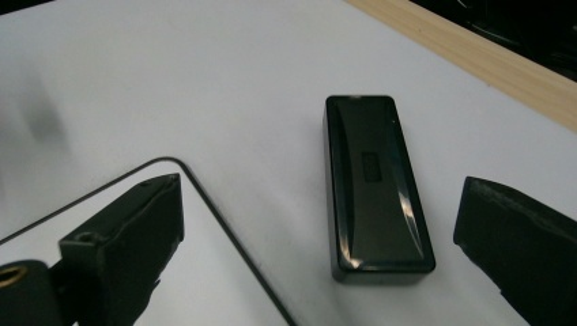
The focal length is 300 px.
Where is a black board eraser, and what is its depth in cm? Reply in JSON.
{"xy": [381, 249], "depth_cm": 14.9}
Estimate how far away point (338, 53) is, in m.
0.28
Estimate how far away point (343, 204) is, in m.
0.16
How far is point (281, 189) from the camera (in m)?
0.20
